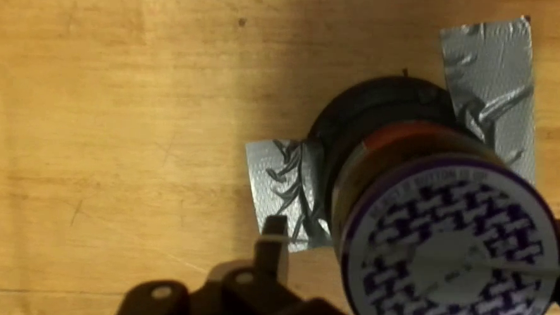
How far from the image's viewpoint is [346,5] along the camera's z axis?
0.247 metres

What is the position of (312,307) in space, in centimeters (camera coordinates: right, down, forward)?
(0.7, 3.1, 9.5)

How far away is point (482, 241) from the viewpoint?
13.0 cm

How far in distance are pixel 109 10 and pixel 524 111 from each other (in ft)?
0.765

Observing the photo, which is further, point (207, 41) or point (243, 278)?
point (207, 41)

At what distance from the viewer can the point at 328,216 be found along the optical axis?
259 mm

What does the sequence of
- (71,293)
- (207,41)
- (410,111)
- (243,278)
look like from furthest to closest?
(71,293) > (207,41) > (410,111) > (243,278)

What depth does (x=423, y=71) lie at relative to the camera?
0.250 m

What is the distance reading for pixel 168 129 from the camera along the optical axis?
27.1 cm

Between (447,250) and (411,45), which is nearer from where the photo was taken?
(447,250)

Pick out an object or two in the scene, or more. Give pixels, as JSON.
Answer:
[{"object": "thin pale rubber band", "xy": [532, 270]}]

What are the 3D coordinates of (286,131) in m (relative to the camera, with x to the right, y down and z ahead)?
(0.004, -0.015, 0.265)

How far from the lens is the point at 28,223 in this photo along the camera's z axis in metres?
0.291

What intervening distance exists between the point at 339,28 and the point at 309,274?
14.6cm

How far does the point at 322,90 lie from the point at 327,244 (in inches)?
3.58

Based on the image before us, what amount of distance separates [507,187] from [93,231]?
0.793 ft

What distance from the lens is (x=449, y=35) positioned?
0.802 feet

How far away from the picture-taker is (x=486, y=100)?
9.83 inches
